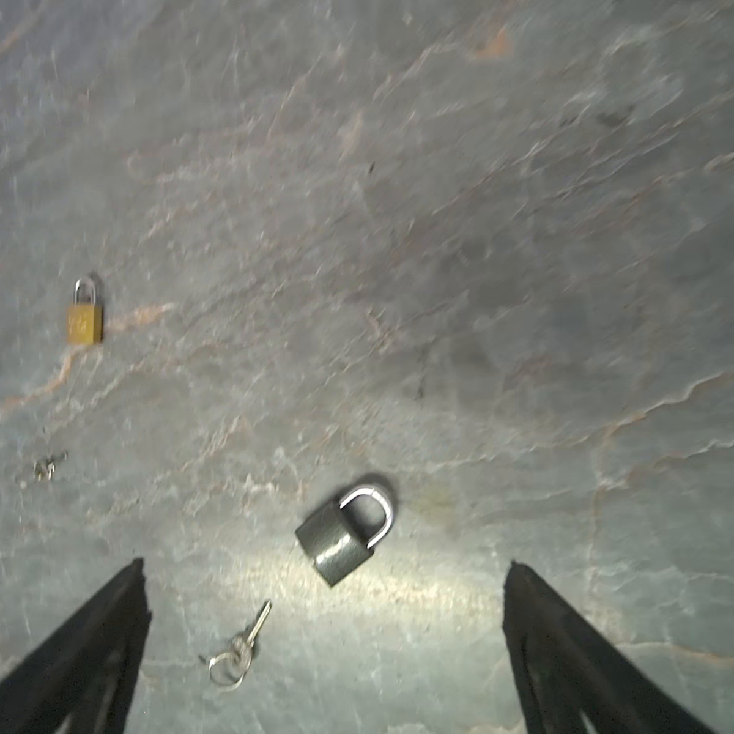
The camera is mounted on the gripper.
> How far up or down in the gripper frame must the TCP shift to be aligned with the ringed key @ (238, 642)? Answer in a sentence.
From the hand camera's perspective, the ringed key @ (238, 642) is offset from the gripper centerline by 15.5 centimeters down.
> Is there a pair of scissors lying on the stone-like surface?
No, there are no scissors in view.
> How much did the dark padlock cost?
Can't tell from the photo
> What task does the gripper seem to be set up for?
Probably picking up padlocks or keys
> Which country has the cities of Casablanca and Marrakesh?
Morocco
